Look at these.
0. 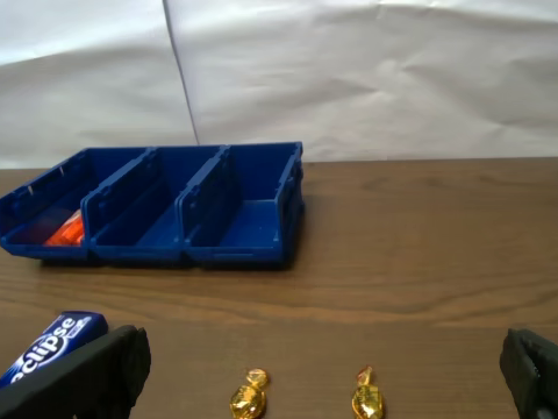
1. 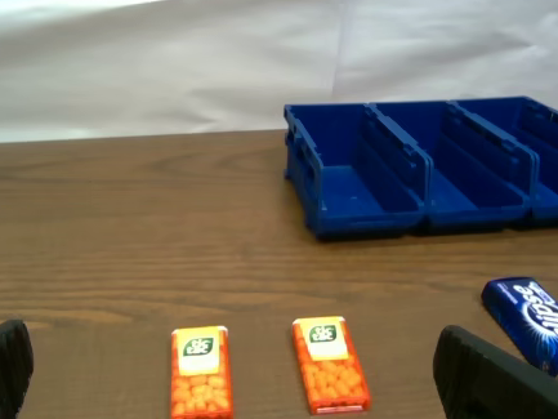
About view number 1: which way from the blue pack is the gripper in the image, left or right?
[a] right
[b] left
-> [b] left
